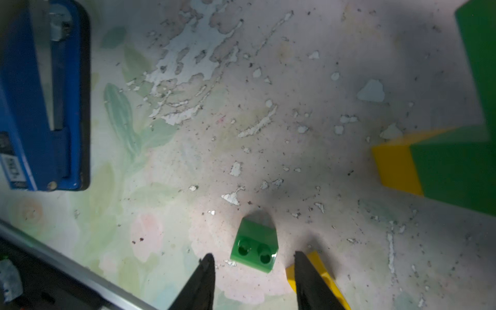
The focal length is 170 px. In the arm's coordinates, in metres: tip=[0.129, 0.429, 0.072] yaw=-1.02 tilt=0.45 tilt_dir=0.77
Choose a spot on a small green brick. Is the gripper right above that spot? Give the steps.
Small green brick: at (254, 248)
Where the gripper would land: (256, 232)
Gap right in the picture ≈ 0.000 m
Gap up in the picture ≈ -0.008 m
Picture right, in the arm's axes = (cos(yaw), sin(yaw)) = (cos(-1.02), sin(-1.02)) = (0.523, -0.852)
Picture up, in the arm's axes = (-sin(yaw), cos(yaw)) = (0.852, 0.523)
Move = gap right × picture right + gap up × picture up = 0.000 × (0.523, -0.852) + (-0.008) × (0.852, 0.523) = (-0.007, -0.004) m
New position = tip + move = (0.129, 0.429) + (-0.007, -0.004) = (0.122, 0.425) m
Length of the move = √((-0.007)² + (-0.004)²) = 0.008 m
Lined up (within 0.02 m)? 0.008 < 0.02, so yes
